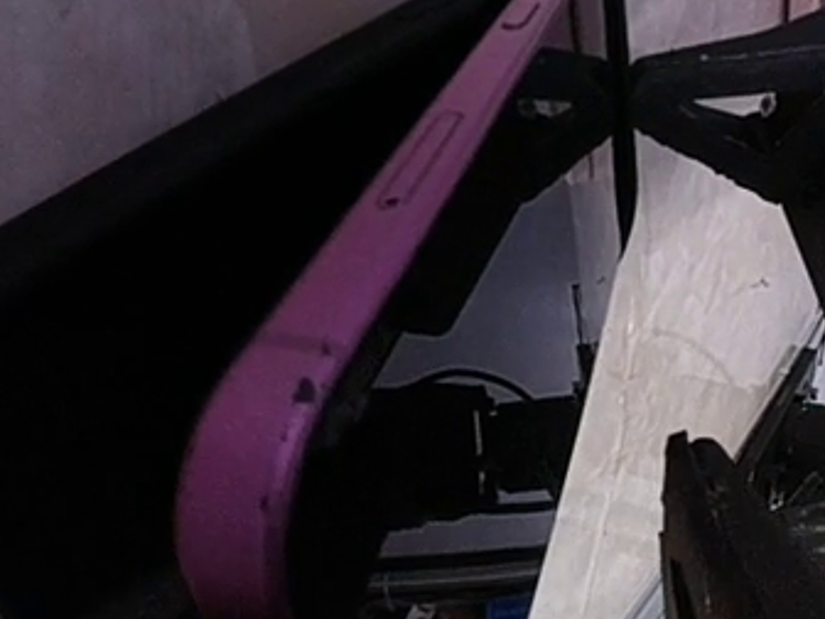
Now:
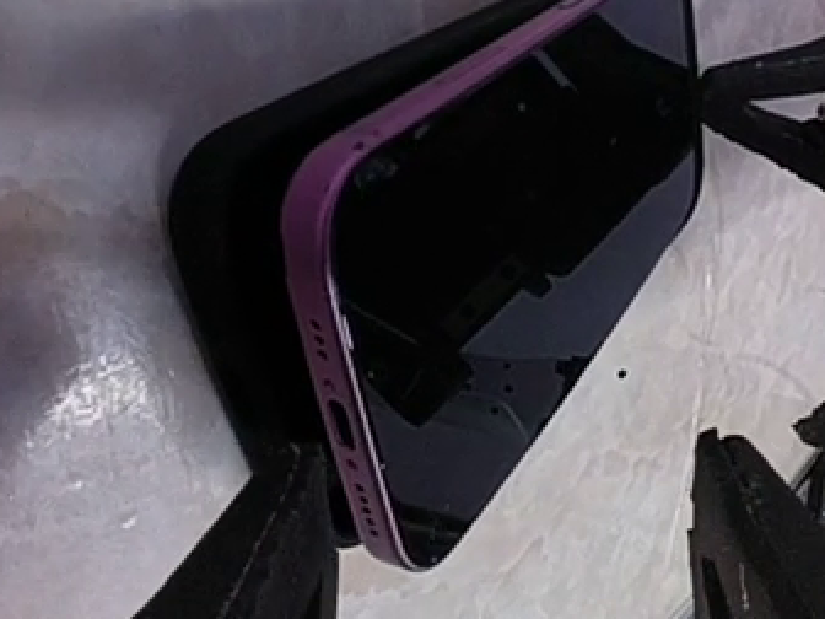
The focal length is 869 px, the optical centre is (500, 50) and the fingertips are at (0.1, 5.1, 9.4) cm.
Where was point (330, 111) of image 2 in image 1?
[125, 225]
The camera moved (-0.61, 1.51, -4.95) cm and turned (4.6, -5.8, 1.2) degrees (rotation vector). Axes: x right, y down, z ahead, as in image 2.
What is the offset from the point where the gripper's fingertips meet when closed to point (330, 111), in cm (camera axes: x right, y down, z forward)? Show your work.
In image 1: (125, 225)
Lens distortion: large, but it has little effect on this depth
Corrected for the turn = (125, 225) rotated by (-4.6, 5.8, -1.2) degrees = (224, 298)
Disparity in y = 298 - 111 = 187 px
Pixels from centre = 298 - 50 = 248 px
Depth = (focal length * move down - pixels from centre * move ahead) / disparity = (869 * 1.51 - 248 * (-4.95)) / 187 = (1312.19 - (-1227.6)) / 187 = 2539.79 / 187 = 13.6 cm
Right of the camera = (x - centre x) * depth / focal length = (330 - 500) * 13.6 / 869 = -2.7 cm
Down from the camera = (y - centre y) * depth / focal length = (111 - 50) * 13.6 / 869 = 1.0 cm
Offset = (right, down, depth) - fingertips = (-2.7, 1.0, 13.6) - (0.1, 5.1, 9.4) = (-2.8, -4.1, 4.2) cm
Would closing now pinch that exact spot? no
